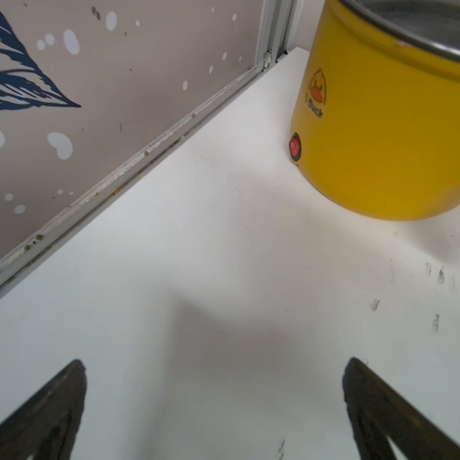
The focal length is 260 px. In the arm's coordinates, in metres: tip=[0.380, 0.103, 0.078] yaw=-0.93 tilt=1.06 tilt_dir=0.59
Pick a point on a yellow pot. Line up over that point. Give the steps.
Yellow pot: pixel (405, 119)
Where the gripper would land: (205, 385)
Gap right in the picture ~ 0.103 m
Gap up in the picture ~ 0.110 m
Picture right, in the arm's axes = (cos(yaw), sin(yaw)) = (cos(-0.93), sin(-0.93)) = (0.598, -0.802)
Picture up, in the arm's axes = (-sin(yaw), cos(yaw)) = (0.802, 0.598)
Move = gap right * picture right + gap up * picture up = 0.103 * (0.598, -0.802) + 0.110 * (0.802, 0.598) = (0.150, -0.017) m
Goal = tip + move = (0.380, 0.103) + (0.150, -0.017) = (0.530, 0.086) m
Length of the move = sqrt(0.150**2 + (-0.017)**2) = 0.151 m
Lined up before moving (within 0.02 m)? 0.151 >= 0.02, so no
